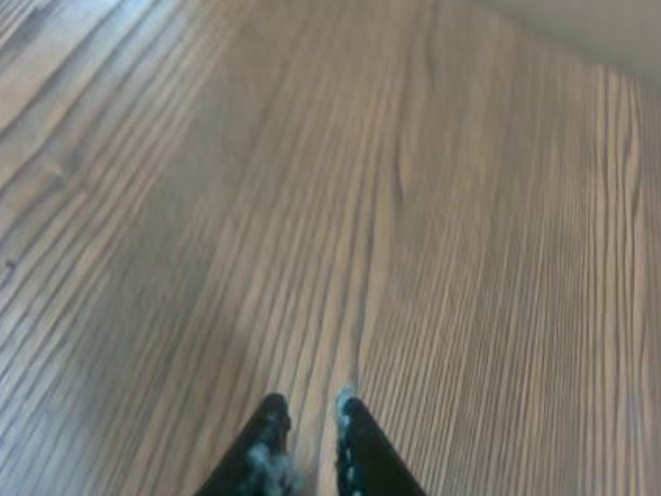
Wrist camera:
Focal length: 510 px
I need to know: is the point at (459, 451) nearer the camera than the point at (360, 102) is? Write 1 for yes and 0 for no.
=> 1
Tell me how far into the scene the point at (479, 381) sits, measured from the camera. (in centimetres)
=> I'd say 25.3 centimetres.
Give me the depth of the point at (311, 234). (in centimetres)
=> 25.5 centimetres from the camera.
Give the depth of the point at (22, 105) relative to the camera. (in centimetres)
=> Around 23.4 centimetres.
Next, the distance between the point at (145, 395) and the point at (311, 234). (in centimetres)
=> Estimated: 10.6 centimetres.
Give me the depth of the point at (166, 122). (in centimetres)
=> Around 25.4 centimetres.
